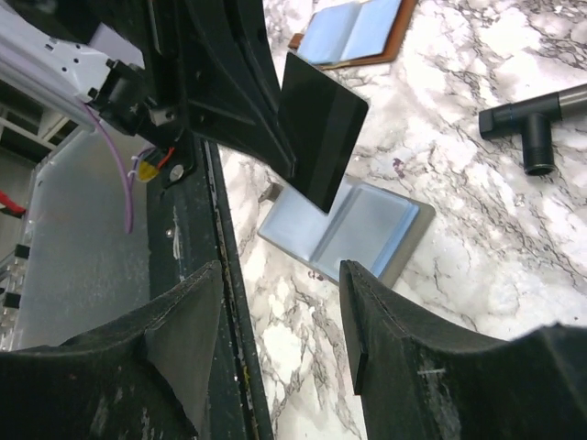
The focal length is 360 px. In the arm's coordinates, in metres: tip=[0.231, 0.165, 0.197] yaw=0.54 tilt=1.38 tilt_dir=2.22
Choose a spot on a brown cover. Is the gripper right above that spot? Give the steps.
Brown cover: at (400, 27)
Spot straight below the gripper: (409, 336)
Gap right in the image: about 0.048 m (as if seen from straight overhead; perspective puts the point's pixel left of the landing spot)
Gap up in the image: about 0.340 m
Image right, in the arm's axes = (cos(yaw), sin(yaw)) = (cos(0.54), sin(0.54)) = (0.858, 0.514)
Image up, in the arm's axes = (-sin(yaw), cos(yaw)) = (-0.514, 0.858)
Move = gap right * image right + gap up * image up = 0.048 * (0.858, 0.514) + 0.340 * (-0.514, 0.858) = (-0.134, 0.316) m
Goal = tip + move = (0.231, 0.165) + (-0.134, 0.316) = (0.097, 0.481) m
Distance to move = sqrt((-0.134)^2 + 0.316^2) = 0.343 m
Lined up (within 0.02 m)? 0.343 >= 0.02, so no
